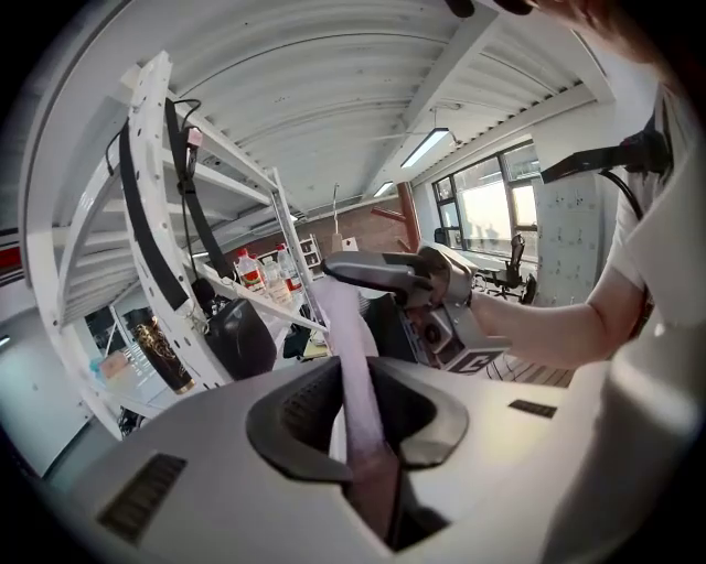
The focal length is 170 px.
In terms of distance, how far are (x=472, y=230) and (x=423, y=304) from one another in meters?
4.935

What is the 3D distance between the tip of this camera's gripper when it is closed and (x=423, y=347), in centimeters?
7.8

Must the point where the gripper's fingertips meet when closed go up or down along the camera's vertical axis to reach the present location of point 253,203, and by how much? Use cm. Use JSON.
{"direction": "up", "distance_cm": 35.1}

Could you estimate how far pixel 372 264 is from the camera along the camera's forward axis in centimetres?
15.1

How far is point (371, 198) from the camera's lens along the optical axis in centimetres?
476.5

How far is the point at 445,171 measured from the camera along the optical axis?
3659mm

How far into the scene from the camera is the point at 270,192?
59.2 cm

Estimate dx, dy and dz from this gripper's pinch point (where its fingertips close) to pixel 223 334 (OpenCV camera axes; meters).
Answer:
(-0.138, 0.001, 0.028)

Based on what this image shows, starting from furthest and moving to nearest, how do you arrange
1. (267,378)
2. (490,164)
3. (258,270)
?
(490,164) > (258,270) > (267,378)

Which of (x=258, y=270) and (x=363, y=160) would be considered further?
(x=363, y=160)

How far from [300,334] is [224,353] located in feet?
7.485

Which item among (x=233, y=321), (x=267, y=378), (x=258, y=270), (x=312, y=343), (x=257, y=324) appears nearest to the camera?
(x=267, y=378)

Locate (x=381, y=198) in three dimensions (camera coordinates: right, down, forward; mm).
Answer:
(846, -2497, 4784)

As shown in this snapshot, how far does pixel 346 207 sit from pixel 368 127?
317.5 cm

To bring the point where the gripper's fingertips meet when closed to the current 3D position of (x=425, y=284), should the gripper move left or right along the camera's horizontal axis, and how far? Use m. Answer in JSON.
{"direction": "right", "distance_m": 0.065}

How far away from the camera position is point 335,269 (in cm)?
14.7

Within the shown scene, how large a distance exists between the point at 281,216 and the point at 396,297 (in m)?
0.624

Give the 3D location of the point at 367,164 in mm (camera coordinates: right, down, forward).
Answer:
(279, -2249, 2861)

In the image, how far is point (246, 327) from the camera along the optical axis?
16.8 centimetres

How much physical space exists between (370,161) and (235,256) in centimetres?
451.2

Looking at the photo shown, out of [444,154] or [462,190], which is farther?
[462,190]

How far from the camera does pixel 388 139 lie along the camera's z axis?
2060mm

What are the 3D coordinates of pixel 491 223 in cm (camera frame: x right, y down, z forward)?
(321.5, -133.2, 312.9)

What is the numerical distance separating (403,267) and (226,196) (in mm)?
543

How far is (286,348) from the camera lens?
2.116m

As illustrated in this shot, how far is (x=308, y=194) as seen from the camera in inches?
144.74

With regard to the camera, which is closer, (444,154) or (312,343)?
(312,343)
